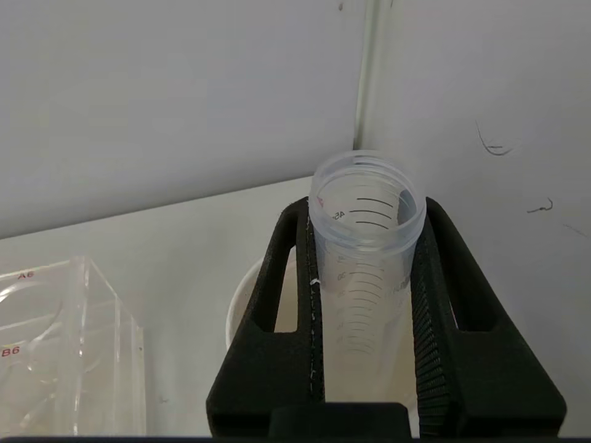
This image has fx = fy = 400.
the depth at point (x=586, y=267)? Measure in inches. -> About 5.8 inches
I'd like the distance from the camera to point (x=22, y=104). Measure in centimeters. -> About 24.8 centimeters
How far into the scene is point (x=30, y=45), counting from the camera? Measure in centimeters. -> About 22.8 centimeters
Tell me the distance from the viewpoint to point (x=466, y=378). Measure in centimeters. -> About 6.8 centimeters
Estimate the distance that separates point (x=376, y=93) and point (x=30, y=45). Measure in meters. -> About 0.218 meters
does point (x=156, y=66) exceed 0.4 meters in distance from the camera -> No
